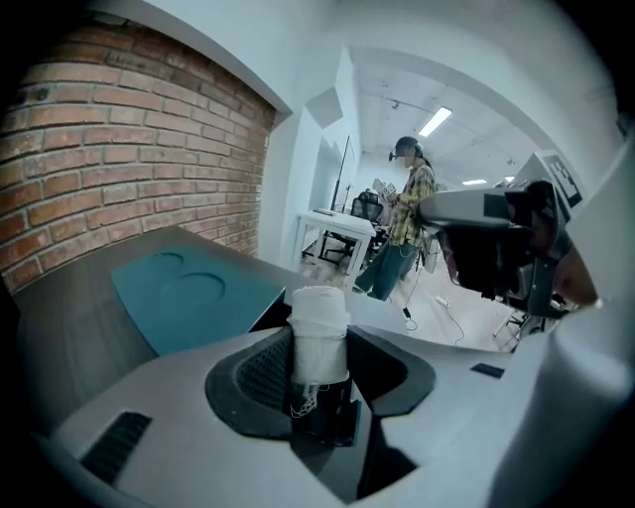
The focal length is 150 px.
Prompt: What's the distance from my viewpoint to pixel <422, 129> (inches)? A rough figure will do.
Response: 90 inches, roughly.

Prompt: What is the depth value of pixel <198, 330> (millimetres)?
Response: 109 millimetres, roughly.

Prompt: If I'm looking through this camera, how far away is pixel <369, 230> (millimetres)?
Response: About 1087 millimetres.

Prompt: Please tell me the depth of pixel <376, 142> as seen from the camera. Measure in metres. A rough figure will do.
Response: Roughly 3.56 metres.

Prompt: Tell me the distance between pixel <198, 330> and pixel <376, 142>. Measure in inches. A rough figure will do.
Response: I get 200 inches.

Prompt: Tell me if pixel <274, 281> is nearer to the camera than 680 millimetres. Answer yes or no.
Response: yes

